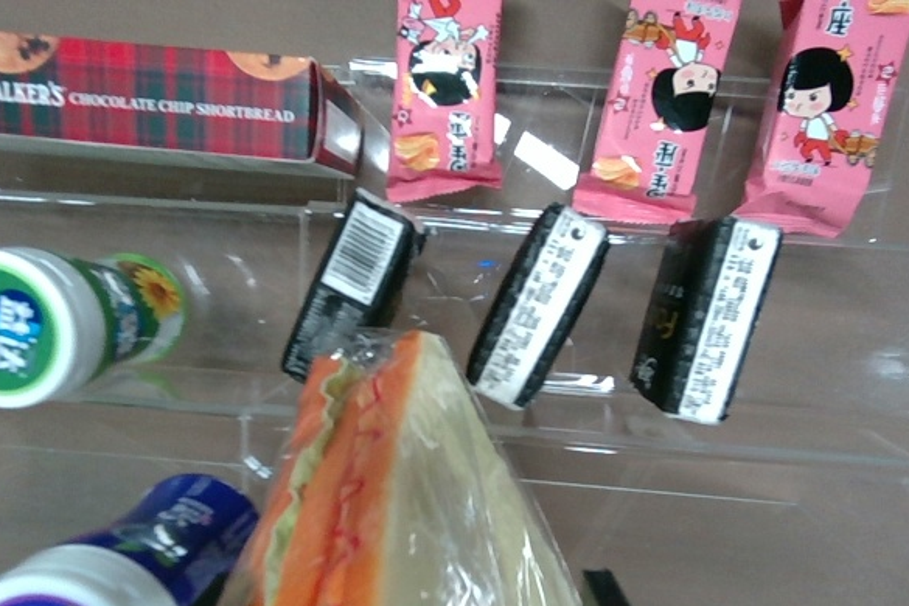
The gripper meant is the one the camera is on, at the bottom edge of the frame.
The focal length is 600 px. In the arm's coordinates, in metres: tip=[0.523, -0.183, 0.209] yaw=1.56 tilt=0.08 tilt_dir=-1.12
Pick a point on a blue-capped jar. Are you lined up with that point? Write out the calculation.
Blue-capped jar: at (80, 600)
Going straight down, the gripper lands at: (421, 579)
Gap right in the picture ≈ -0.083 m
Gap up in the picture ≈ 0.001 m
Picture right, in the arm's axes = (cos(yaw), sin(yaw)) = (cos(1.56), sin(1.56)) = (0.011, 1.000)
Picture up, in the arm's axes = (-sin(yaw), cos(yaw)) = (-1.000, 0.011)
Move = gap right · picture right + gap up · picture up = -0.083 · (0.011, 1.000) + 0.001 · (-1.000, 0.011) = (-0.002, -0.083) m
Goal = tip + move = (0.523, -0.183) + (-0.002, -0.083) = (0.521, -0.266) m
Length of the move = √((-0.002)² + (-0.083)²) = 0.083 m
Lined up (within 0.02 m)? 0.083 ≥ 0.02, so no
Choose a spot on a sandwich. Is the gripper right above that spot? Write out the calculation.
Sandwich: at (406, 536)
Going straight down, the gripper lands at: (421, 579)
Gap right in the picture ≈ -0.001 m
Gap up in the picture ≈ 0.018 m
Picture right, in the arm's axes = (cos(yaw), sin(yaw)) = (cos(1.56), sin(1.56)) = (0.011, 1.000)
Picture up, in the arm's axes = (-sin(yaw), cos(yaw)) = (-1.000, 0.011)
Move = gap right · picture right + gap up · picture up = -0.001 · (0.011, 1.000) + 0.018 · (-1.000, 0.011) = (-0.018, -0.001) m
Goal = tip + move = (0.523, -0.183) + (-0.018, -0.001) = (0.505, -0.184) m
Length of the move = √((-0.018)² + (-0.001)²) = 0.018 m
Lined up (within 0.02 m)? 0.018 < 0.02, so yes
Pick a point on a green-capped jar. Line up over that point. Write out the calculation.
Green-capped jar: at (42, 327)
Going straight down, the gripper lands at: (421, 579)
Gap right in the picture ≈ -0.133 m
Gap up in the picture ≈ 0.064 m
Picture right, in the arm's axes = (cos(yaw), sin(yaw)) = (cos(1.56), sin(1.56)) = (0.011, 1.000)
Picture up, in the arm's axes = (-sin(yaw), cos(yaw)) = (-1.000, 0.011)
Move = gap right · picture right + gap up · picture up = -0.133 · (0.011, 1.000) + 0.064 · (-1.000, 0.011) = (-0.065, -0.132) m
Goal = tip + move = (0.523, -0.183) + (-0.065, -0.132) = (0.458, -0.315) m
Length of the move = √((-0.065)² + (-0.132)²) = 0.147 m
Lined up before the move (within 0.02 m)? 0.147 ≥ 0.02, so no
